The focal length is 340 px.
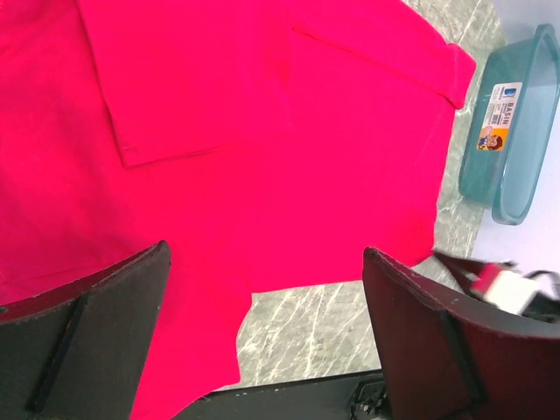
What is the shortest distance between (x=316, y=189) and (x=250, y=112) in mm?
127

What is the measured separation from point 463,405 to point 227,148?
274mm

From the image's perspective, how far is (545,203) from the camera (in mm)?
755

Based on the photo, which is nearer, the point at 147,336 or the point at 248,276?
the point at 147,336

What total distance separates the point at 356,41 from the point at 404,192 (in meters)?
0.241

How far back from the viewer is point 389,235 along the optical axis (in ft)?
1.724

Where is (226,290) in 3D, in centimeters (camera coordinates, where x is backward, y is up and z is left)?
(-33.8, -7.8, 5.2)

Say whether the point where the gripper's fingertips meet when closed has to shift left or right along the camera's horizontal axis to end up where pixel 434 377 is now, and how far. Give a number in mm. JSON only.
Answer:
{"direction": "right", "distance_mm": 43}

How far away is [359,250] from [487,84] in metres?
0.447

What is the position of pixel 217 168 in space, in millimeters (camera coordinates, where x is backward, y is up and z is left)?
(-309, 39, 55)

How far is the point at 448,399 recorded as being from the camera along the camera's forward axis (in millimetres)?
74

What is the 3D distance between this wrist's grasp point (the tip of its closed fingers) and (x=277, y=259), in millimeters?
235

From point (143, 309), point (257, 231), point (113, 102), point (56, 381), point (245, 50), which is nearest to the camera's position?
point (56, 381)

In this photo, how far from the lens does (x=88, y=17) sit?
0.723 feet

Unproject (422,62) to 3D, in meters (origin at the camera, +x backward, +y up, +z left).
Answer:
(-0.491, 0.216, -0.207)

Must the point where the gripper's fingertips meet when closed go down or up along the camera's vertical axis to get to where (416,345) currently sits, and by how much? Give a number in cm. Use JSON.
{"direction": "down", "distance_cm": 1.8}

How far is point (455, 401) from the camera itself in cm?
7.2

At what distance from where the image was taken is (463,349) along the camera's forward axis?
6.8cm

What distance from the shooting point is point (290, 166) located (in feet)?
1.206

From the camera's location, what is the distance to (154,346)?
0.302 m

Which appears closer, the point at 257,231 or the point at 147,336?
the point at 147,336

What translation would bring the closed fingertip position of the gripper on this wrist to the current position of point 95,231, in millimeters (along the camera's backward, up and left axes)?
(-102, 3, 129)

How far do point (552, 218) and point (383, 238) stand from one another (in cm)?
49.6

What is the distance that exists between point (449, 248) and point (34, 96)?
2.401 ft

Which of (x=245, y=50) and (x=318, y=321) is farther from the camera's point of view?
(x=318, y=321)

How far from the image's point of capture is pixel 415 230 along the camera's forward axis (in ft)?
1.888

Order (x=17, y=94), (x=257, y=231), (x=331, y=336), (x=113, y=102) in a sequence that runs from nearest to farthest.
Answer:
1. (x=17, y=94)
2. (x=113, y=102)
3. (x=257, y=231)
4. (x=331, y=336)
